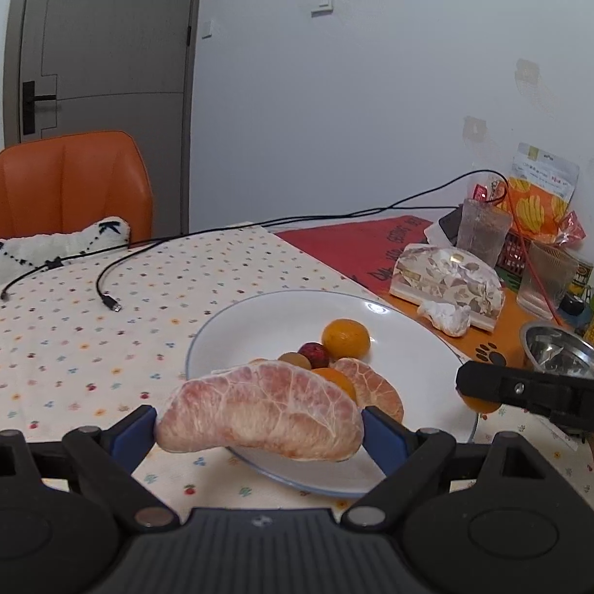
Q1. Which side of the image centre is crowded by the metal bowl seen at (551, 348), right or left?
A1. right

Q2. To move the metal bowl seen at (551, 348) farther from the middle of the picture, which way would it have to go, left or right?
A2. right

